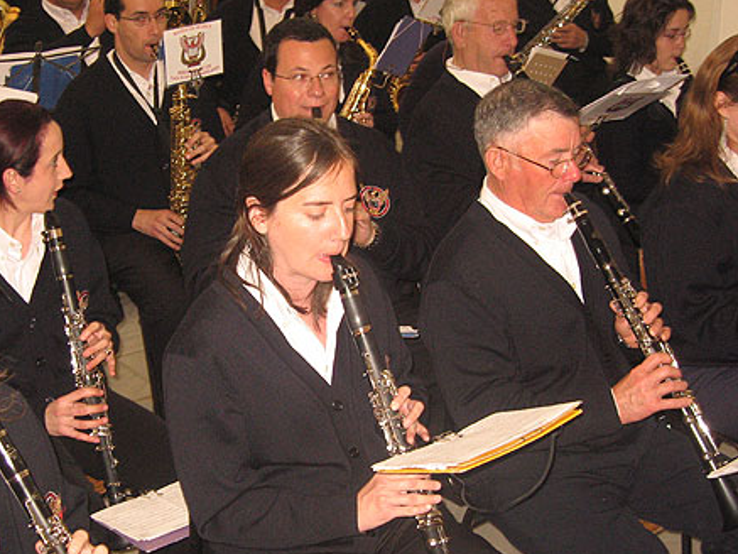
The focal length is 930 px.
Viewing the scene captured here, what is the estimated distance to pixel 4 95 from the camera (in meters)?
3.27

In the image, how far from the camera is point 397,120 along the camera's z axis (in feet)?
18.8

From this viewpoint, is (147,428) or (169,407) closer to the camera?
(169,407)

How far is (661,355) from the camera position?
2.66 meters

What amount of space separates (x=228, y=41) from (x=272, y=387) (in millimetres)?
4370

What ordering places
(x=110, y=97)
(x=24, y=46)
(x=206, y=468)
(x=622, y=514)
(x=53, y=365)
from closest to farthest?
(x=206, y=468), (x=622, y=514), (x=53, y=365), (x=110, y=97), (x=24, y=46)

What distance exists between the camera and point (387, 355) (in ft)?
8.39

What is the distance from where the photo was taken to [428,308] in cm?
263

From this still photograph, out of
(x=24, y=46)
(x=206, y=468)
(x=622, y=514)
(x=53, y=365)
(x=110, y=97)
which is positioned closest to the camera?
(x=206, y=468)

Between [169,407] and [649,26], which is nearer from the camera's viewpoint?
[169,407]

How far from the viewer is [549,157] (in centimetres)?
275

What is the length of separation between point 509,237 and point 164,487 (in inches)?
49.6

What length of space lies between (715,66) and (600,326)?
119 centimetres

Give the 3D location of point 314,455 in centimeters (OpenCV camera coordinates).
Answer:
(-13, 44, 230)

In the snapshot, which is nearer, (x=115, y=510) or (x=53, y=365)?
(x=115, y=510)

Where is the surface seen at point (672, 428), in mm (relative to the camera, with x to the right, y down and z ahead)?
(948, 473, 2939)

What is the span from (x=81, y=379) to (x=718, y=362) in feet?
6.98

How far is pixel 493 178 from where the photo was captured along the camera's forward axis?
280cm

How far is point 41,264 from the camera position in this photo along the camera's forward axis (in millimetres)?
3059

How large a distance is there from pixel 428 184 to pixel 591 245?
4.70ft

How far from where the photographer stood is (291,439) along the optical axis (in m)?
2.28

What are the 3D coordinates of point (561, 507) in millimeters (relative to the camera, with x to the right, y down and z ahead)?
(522, 626, 2538)

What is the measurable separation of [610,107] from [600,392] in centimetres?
131
